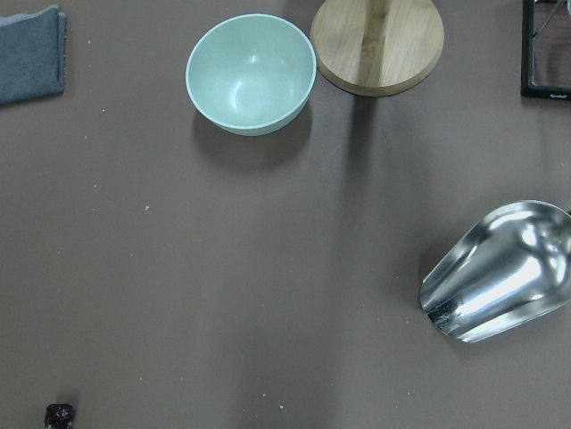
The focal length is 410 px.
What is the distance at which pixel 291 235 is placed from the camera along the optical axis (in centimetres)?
42.6

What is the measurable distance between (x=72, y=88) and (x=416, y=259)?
44.6 centimetres

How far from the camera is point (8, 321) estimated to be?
43.4 cm

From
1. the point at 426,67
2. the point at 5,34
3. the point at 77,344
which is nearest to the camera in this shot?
the point at 77,344

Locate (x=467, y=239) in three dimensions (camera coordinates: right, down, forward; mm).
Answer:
(166, 24, 377)

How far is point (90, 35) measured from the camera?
519 mm

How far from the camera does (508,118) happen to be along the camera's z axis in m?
0.433

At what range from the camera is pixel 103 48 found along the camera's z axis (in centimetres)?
51.2

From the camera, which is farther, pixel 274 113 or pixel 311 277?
pixel 274 113

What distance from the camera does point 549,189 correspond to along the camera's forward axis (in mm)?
410

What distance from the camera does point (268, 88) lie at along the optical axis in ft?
1.519

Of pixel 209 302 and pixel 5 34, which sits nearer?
pixel 209 302

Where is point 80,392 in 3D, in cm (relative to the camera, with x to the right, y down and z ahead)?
(-20.4, 17.7, 40.7)

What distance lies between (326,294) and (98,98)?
1.156 feet

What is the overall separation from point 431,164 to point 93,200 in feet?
1.211

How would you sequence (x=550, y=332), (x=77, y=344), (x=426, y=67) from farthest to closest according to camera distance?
1. (x=426, y=67)
2. (x=77, y=344)
3. (x=550, y=332)

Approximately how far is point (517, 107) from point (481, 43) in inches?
3.38

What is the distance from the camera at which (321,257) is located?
416 millimetres

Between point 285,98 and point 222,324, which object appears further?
point 285,98

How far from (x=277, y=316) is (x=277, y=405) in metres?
0.080

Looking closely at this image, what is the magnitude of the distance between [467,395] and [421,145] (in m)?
0.245

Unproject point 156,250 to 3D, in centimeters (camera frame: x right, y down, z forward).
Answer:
(-13.8, 4.0, 43.7)

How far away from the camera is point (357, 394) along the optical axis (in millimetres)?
380
